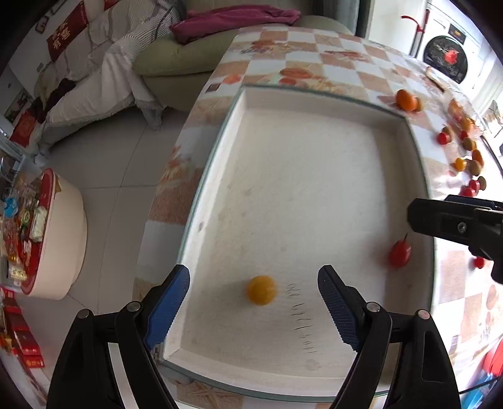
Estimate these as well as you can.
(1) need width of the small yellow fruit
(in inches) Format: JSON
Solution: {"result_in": 0.9}
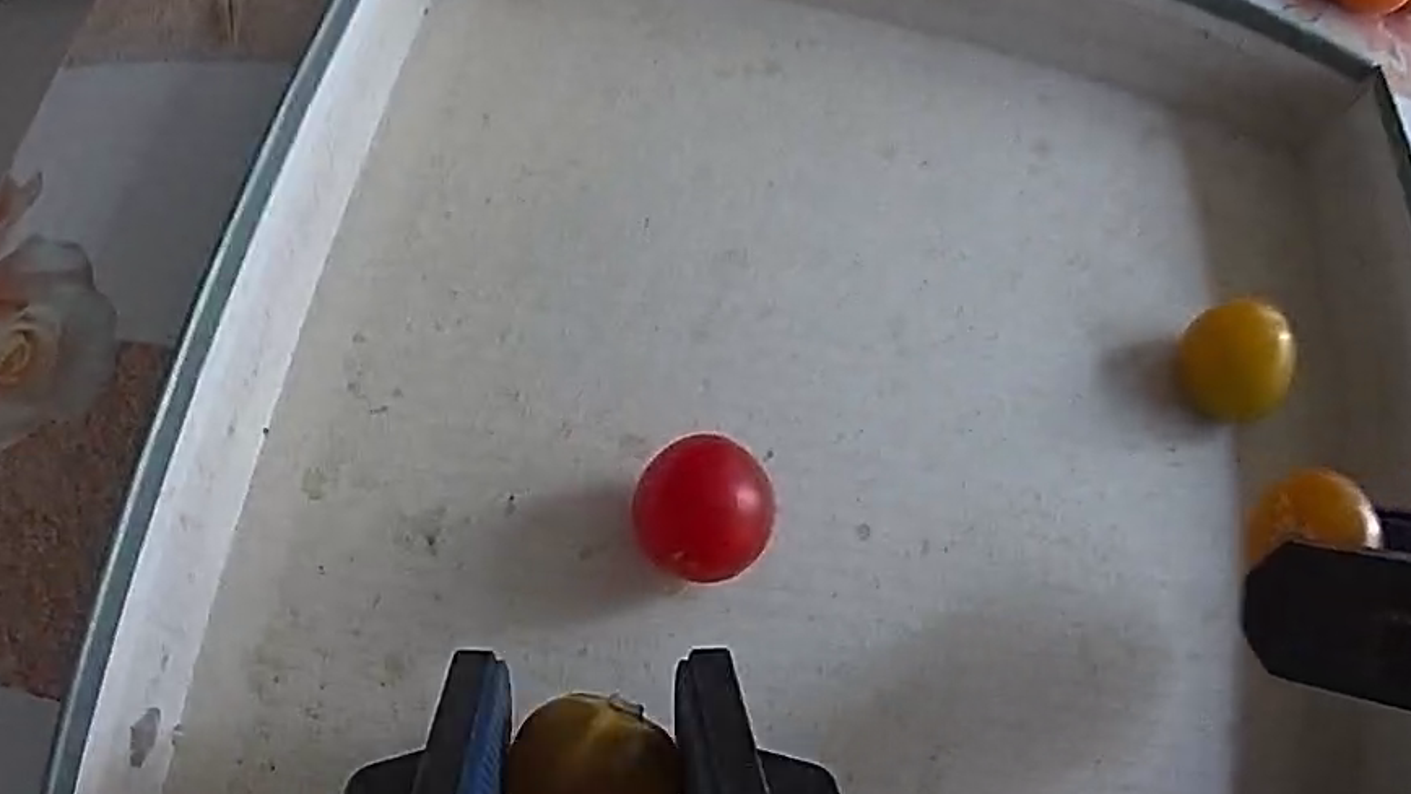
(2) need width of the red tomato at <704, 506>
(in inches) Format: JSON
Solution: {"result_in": 0.8}
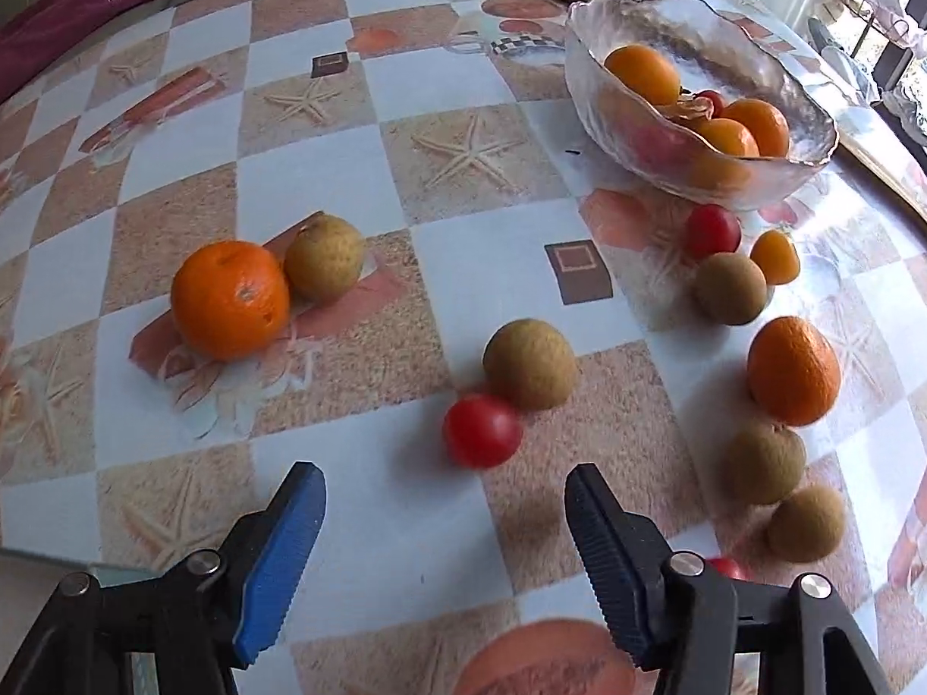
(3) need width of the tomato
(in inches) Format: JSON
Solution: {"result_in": 0.9}
